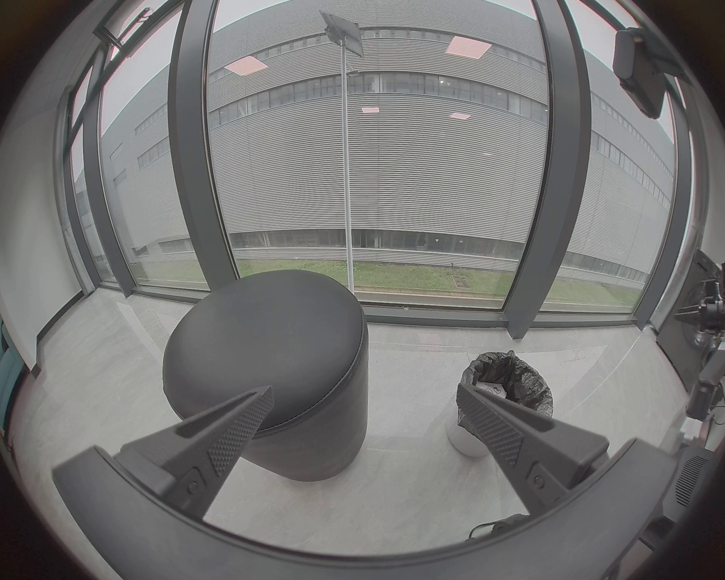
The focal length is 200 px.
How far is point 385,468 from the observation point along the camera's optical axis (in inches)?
16.10

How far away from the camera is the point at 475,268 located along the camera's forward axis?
79.0cm

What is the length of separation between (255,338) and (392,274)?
703mm

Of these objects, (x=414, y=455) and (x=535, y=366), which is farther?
(x=535, y=366)

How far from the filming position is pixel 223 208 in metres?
0.756

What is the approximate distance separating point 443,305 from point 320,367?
2.721 feet

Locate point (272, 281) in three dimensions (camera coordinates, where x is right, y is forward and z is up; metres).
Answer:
(-0.160, 0.332, 0.017)

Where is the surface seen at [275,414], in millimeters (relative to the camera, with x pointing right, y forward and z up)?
(-79, 152, -113)

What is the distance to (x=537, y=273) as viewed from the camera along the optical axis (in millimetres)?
628

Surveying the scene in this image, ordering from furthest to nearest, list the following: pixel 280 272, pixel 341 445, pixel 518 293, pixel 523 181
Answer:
pixel 518 293, pixel 523 181, pixel 280 272, pixel 341 445

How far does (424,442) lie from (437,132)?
38.95 inches

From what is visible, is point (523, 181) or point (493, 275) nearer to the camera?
point (523, 181)

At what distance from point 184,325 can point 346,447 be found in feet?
1.108

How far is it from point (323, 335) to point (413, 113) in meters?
0.749

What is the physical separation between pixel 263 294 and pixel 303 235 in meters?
0.566

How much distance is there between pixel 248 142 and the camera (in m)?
0.598

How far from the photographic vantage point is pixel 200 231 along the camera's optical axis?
686 millimetres

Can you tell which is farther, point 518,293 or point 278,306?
point 518,293

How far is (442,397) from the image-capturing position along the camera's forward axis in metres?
0.585

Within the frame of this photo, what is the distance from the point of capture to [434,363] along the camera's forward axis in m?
0.703

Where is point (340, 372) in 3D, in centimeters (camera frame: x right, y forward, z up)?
(-2.3, 19.7, -8.6)

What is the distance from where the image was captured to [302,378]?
181 millimetres

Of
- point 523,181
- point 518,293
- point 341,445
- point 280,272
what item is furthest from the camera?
point 518,293
